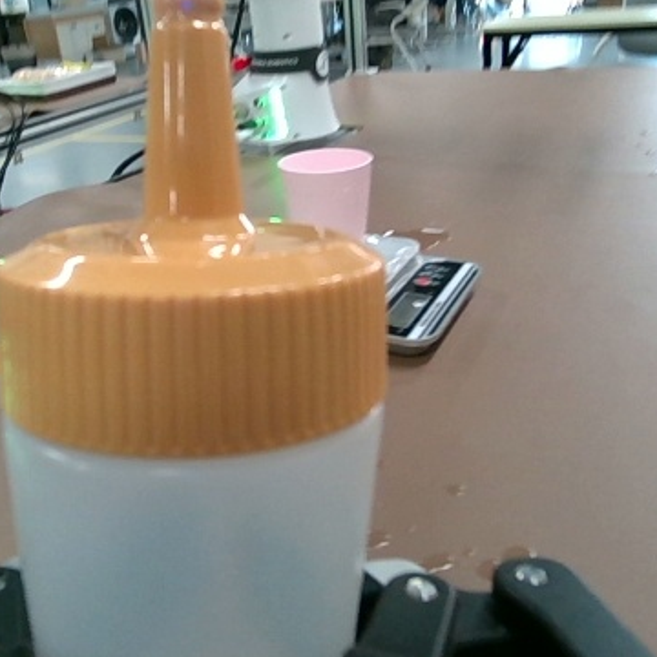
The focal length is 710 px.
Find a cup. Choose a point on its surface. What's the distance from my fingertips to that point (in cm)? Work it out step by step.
Where the fingertips would meet: pixel (226, 523), depth ≈ 16.4 cm
Cup: pixel (327, 181), depth ≈ 54.4 cm
Ahead = object depth - fingertip depth = 54.4 - 16.4 = 38.0 cm
Right of the fingertips ≈ 5.3 cm
Down from the fingertips ≈ -12.5 cm
Distance = sqrt(ahead^2 + right^2 + down^2) = sqrt(38.0^2 + 5.3^2 + (-12.5)^2) = 40.4 cm
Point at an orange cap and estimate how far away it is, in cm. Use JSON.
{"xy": [188, 331], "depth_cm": 8.0}
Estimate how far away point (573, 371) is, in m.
0.479
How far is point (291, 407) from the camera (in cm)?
8.5
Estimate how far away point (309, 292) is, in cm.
8.4
